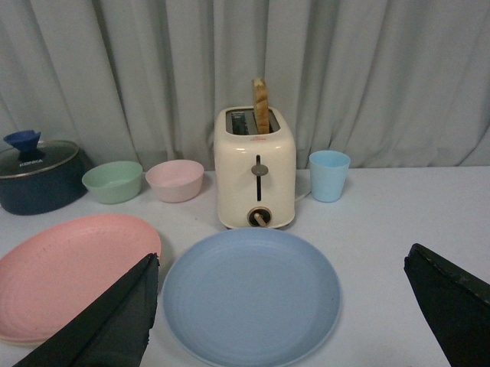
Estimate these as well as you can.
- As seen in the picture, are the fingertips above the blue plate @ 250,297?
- yes
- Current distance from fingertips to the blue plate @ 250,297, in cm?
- about 33.1 cm
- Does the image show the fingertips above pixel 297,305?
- yes
